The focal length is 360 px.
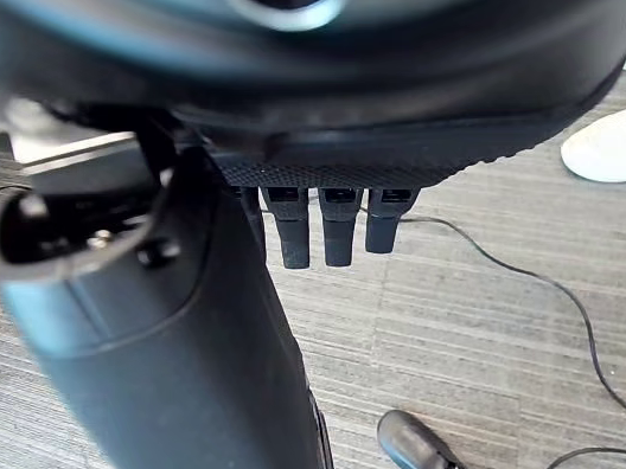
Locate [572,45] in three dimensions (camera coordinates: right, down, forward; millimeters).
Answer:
(38, -28, 51)

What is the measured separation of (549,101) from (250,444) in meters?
0.08

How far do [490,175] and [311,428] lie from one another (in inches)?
29.10

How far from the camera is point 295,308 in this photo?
0.69m

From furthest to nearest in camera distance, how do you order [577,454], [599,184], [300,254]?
[599,184] > [577,454] > [300,254]

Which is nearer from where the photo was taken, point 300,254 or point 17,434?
point 300,254

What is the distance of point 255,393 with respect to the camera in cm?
6.6

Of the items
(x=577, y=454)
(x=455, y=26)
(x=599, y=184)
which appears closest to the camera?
(x=455, y=26)

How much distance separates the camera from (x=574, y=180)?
0.68 metres

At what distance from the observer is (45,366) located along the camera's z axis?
5.1 cm

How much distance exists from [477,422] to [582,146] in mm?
550

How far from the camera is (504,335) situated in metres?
0.59

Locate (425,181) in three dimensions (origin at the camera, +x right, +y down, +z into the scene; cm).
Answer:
(2.9, -1.4, 9.1)

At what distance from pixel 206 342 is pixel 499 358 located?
650 millimetres

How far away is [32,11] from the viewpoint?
4.2 cm

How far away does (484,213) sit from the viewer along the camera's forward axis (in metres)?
0.68

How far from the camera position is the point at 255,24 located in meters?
0.05

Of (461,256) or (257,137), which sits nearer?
(257,137)

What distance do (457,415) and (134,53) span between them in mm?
662

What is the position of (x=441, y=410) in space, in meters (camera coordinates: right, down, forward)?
(0.211, 0.289, 0.575)

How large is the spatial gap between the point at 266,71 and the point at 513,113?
42 millimetres

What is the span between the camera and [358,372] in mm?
622

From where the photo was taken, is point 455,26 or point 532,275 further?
point 532,275
